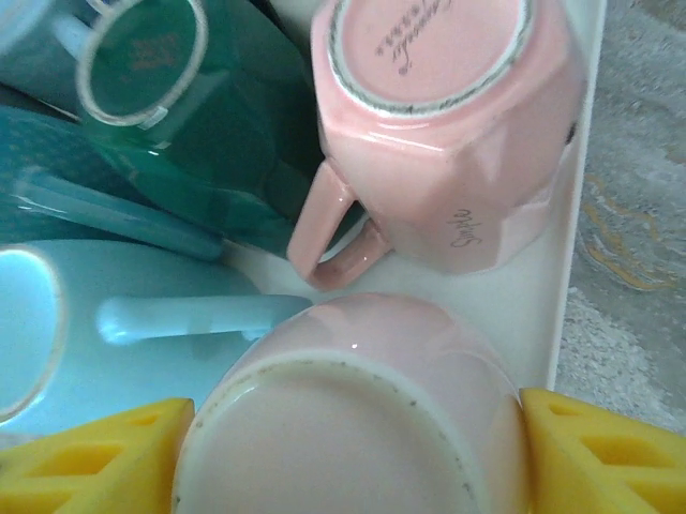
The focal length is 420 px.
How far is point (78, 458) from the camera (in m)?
0.070
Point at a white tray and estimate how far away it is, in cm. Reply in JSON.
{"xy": [516, 302], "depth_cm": 18.1}
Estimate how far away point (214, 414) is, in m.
0.069
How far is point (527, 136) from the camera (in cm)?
9.6
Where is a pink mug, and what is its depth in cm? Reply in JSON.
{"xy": [451, 99], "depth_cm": 9.0}
